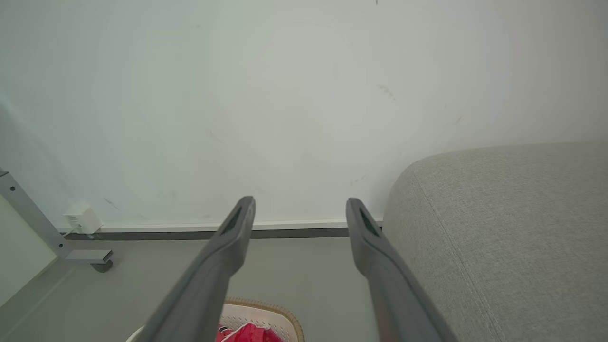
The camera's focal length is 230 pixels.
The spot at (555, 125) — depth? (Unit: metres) 0.492
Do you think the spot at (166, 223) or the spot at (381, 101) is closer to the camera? spot at (381, 101)
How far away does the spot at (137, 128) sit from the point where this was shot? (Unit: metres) 0.622
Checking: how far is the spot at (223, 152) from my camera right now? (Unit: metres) 0.631
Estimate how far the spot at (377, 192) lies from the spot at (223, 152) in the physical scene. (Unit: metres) 0.439
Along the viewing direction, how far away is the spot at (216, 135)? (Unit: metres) 0.606
